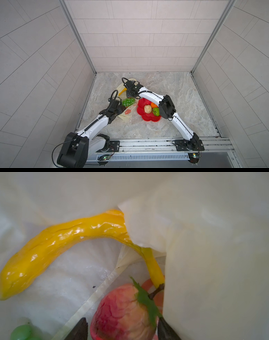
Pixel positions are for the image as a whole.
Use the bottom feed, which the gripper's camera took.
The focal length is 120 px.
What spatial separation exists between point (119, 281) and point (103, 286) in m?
0.02

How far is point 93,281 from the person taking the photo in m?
0.14

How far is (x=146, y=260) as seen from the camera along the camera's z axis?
0.13 m

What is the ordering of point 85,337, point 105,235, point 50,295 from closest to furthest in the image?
point 85,337, point 105,235, point 50,295

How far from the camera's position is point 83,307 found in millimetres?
135

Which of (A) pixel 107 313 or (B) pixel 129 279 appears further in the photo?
(B) pixel 129 279

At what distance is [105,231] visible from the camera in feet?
0.38

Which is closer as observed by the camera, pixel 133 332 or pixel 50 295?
pixel 133 332

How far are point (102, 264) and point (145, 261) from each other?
52 mm

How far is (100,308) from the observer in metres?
0.10

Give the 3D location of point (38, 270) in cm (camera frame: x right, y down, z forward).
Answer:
(-10.5, 1.5, 11.7)

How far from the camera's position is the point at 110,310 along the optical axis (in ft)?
0.31

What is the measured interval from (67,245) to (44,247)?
0.02 metres

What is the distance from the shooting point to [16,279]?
0.358 ft

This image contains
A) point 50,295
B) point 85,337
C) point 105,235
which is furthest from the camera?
point 50,295

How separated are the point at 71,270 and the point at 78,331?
0.271 ft

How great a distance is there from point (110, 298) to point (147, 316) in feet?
0.11

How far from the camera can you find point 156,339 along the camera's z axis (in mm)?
126

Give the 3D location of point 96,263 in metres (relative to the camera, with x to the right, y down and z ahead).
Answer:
(-0.046, 0.008, 0.137)

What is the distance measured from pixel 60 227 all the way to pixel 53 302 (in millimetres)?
91

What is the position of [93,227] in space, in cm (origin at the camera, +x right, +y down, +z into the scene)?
(-4.1, -2.6, 11.2)

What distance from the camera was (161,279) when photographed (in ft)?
0.42

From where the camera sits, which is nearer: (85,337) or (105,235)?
(85,337)
